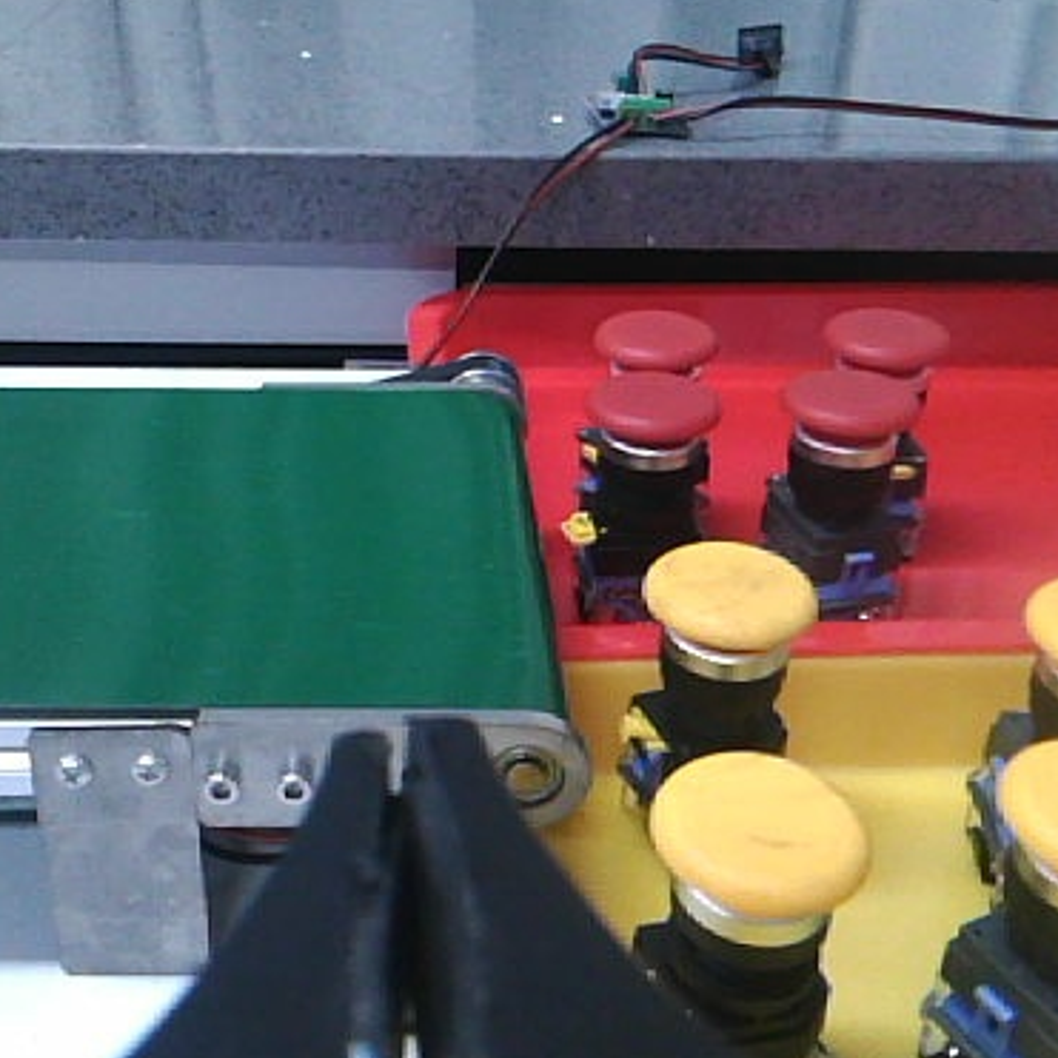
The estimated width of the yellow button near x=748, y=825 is 3.7 cm.
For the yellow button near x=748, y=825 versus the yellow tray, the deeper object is the yellow tray.
